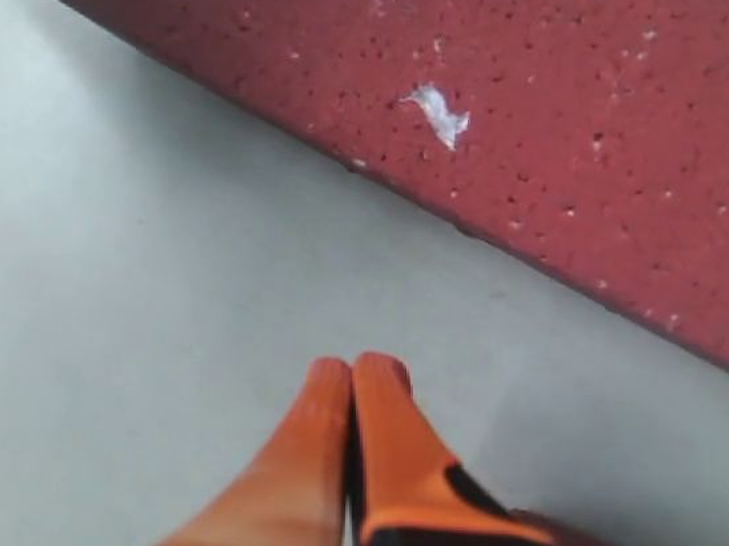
- farther of the spot at pixel (327, 284) and the spot at pixel (205, 541): The spot at pixel (327, 284)
- depth reading for the spot at pixel (269, 180): 209 mm
- distance camera to the spot at pixel (376, 330): 200 mm
- the table @ (135, 273) distance from viewpoint: 218 mm
- camera-to-spot at pixel (83, 504) distance: 220 mm
